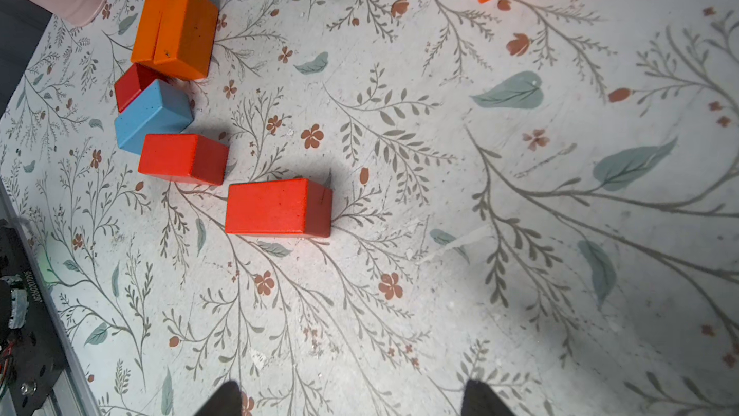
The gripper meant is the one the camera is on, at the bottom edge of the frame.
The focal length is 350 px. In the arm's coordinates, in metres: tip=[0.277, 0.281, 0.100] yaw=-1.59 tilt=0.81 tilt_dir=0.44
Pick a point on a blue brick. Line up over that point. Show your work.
Blue brick: at (157, 113)
Where the gripper would land: (433, 355)
Error right in the image: about -0.197 m
Error up in the image: about 0.152 m
Image right, in the arm's axes = (cos(yaw), sin(yaw)) = (cos(-1.59), sin(-1.59)) = (-0.019, -1.000)
Image up, in the arm's axes = (-sin(yaw), cos(yaw)) = (1.000, -0.019)
Move = error right * image right + error up * image up = -0.197 * (-0.019, -1.000) + 0.152 * (1.000, -0.019) = (0.156, 0.194) m
New position = tip + move = (0.277, 0.281) + (0.156, 0.194) = (0.433, 0.475) m
Length of the move = sqrt(0.156^2 + 0.194^2) = 0.249 m
Lined up before moving (within 0.02 m)? 0.249 >= 0.02, so no
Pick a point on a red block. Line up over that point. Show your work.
Red block: at (270, 208)
Where the gripper would land: (433, 355)
Error right in the image: about -0.083 m
Error up in the image: about 0.072 m
Image right, in the arm's axes = (cos(yaw), sin(yaw)) = (cos(-1.59), sin(-1.59)) = (-0.019, -1.000)
Image up, in the arm's axes = (-sin(yaw), cos(yaw)) = (1.000, -0.019)
Move = error right * image right + error up * image up = -0.083 * (-0.019, -1.000) + 0.072 * (1.000, -0.019) = (0.074, 0.082) m
New position = tip + move = (0.277, 0.281) + (0.074, 0.082) = (0.351, 0.363) m
Length of the move = sqrt(0.074^2 + 0.082^2) = 0.110 m
Lined up before moving (within 0.02 m)? 0.110 >= 0.02, so no
